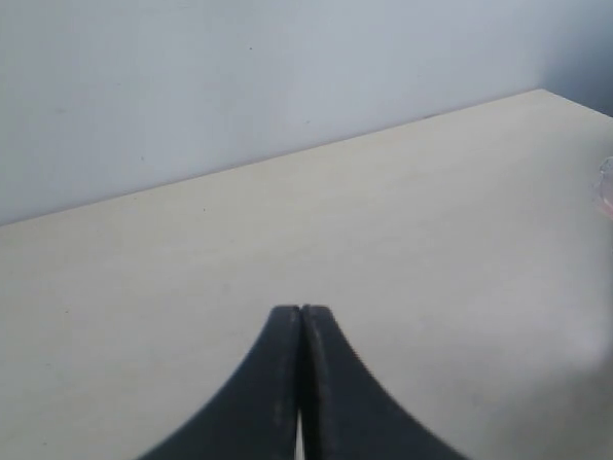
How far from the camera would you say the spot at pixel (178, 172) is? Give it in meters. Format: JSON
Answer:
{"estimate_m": 0.676}
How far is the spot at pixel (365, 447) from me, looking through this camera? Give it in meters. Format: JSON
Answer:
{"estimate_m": 0.066}
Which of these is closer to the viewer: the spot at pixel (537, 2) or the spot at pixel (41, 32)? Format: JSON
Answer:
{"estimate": "spot at pixel (41, 32)"}
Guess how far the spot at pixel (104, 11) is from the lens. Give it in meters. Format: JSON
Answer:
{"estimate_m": 0.520}
